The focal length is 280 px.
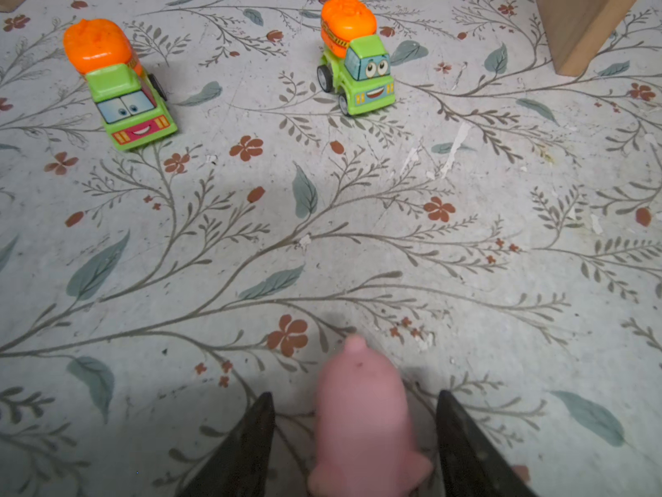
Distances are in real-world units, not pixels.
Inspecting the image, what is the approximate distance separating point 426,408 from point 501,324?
1.76 inches

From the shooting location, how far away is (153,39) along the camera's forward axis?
196mm

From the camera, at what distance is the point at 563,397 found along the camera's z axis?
0.10m

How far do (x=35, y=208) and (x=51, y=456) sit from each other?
0.338 ft

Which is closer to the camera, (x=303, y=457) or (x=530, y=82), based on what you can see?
(x=303, y=457)

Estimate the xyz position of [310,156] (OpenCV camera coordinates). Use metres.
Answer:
(-0.010, -0.046, 0.150)

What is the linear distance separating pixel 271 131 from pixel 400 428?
0.14m

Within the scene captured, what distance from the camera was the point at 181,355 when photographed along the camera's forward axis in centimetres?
11.3

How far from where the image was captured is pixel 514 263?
11.9 centimetres

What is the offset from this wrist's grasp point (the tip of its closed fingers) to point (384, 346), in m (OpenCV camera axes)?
(0.014, -0.015, 0.015)

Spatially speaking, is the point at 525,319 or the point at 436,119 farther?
the point at 436,119

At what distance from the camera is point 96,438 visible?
104mm

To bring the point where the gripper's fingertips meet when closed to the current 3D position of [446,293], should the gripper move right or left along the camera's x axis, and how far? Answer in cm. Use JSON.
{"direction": "right", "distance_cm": 4.2}

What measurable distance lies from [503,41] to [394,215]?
0.516ft

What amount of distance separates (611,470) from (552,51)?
0.718ft

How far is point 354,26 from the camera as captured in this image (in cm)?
13.7

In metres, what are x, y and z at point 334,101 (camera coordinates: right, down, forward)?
(0.003, -0.081, 0.166)

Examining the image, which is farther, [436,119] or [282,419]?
[436,119]

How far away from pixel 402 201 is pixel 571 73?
0.484 feet

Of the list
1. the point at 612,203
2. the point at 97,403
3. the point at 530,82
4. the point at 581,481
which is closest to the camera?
the point at 581,481

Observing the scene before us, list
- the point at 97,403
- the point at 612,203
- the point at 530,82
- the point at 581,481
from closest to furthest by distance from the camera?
the point at 581,481 < the point at 97,403 < the point at 612,203 < the point at 530,82

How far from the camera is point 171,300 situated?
0.400ft

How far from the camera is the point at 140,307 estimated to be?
0.399 feet

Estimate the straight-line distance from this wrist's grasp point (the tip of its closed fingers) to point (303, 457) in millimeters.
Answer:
23

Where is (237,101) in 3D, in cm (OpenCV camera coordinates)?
(-5.4, -8.0, 16.9)

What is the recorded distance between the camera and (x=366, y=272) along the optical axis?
12.2 centimetres

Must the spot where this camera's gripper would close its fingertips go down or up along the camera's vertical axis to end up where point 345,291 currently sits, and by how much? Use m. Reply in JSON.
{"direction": "up", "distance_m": 0.034}
